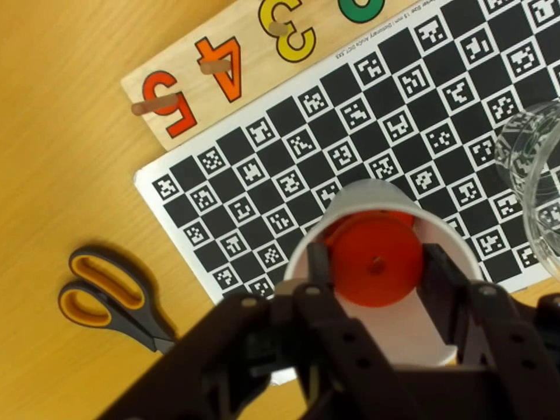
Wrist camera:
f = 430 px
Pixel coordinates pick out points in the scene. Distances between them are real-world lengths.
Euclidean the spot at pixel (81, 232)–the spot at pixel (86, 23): 152mm
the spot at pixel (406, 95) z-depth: 264mm
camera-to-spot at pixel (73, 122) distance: 306mm
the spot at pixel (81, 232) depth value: 337mm
